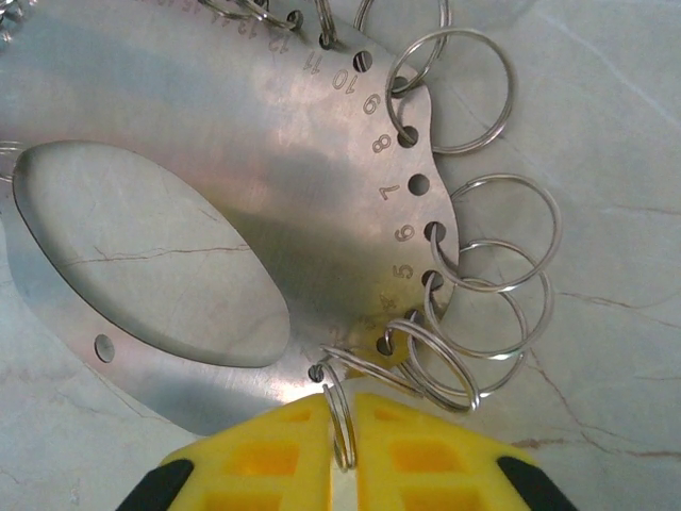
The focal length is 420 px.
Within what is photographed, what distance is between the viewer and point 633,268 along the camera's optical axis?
0.07 metres

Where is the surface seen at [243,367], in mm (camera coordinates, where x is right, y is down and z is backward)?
(-24, 29, -111)

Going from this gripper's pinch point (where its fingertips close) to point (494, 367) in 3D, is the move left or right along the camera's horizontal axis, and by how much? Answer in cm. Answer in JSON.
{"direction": "right", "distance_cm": 3.0}

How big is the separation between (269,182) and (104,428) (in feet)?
0.35

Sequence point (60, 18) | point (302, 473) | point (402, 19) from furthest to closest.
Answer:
point (60, 18) > point (402, 19) > point (302, 473)

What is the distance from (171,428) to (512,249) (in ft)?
0.36

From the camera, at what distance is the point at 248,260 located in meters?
0.11

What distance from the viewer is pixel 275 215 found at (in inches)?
3.92

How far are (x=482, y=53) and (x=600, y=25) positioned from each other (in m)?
0.02

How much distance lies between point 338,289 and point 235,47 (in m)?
0.06

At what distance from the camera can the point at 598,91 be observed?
0.233 ft

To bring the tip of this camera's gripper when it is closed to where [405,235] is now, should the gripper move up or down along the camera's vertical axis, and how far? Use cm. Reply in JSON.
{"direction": "up", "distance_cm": 3.9}

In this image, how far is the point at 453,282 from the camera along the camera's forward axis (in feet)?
0.27

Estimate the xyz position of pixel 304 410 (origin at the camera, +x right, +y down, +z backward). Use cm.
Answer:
(-0.6, 3.0, -8.2)

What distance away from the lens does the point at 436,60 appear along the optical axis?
0.08 m

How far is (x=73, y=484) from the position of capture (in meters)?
0.15

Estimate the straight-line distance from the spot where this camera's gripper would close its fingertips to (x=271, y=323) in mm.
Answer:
29

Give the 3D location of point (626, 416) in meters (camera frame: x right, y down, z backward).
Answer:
(0.052, 0.029, -0.074)

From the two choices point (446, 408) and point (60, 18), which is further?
point (60, 18)

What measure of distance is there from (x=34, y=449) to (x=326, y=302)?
5.78 inches

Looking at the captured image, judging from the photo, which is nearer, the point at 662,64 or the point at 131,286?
the point at 662,64

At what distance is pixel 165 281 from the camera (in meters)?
0.12

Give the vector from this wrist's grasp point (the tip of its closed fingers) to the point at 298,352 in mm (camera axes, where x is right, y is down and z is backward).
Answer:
(-11, -12, -9)

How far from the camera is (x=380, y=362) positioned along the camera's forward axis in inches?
3.62

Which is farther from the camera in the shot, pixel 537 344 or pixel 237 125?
pixel 237 125

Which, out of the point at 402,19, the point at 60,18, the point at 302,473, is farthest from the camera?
the point at 60,18
